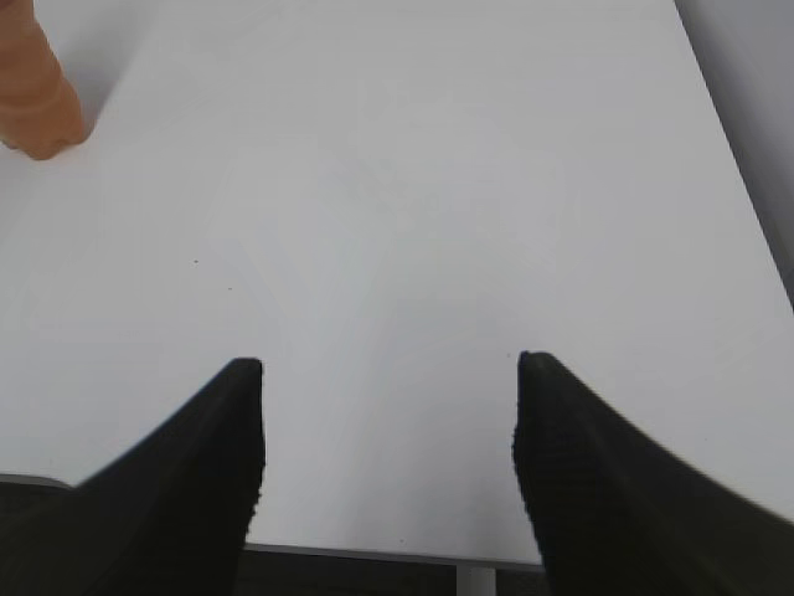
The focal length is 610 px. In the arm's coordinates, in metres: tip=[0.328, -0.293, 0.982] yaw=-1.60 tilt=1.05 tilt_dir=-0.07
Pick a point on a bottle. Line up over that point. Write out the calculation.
Bottle: pixel (42, 123)
Where the gripper would land: (357, 585)
Gap right in the image ≈ -0.224 m
Gap up in the image ≈ 0.292 m
Image right, in the arm's axes = (cos(yaw), sin(yaw)) = (cos(-1.60), sin(-1.60)) = (-0.029, -1.000)
Image up, in the arm's axes = (-sin(yaw), cos(yaw)) = (1.000, -0.029)
Move = gap right * image right + gap up * image up = -0.224 * (-0.029, -1.000) + 0.292 * (1.000, -0.029) = (0.298, 0.216) m
Goal = tip + move = (0.328, -0.293) + (0.298, 0.216) = (0.626, -0.077) m
Distance to move = sqrt(0.298^2 + 0.216^2) = 0.368 m
Lined up before the move (within 0.02 m)? 0.368 >= 0.02, so no
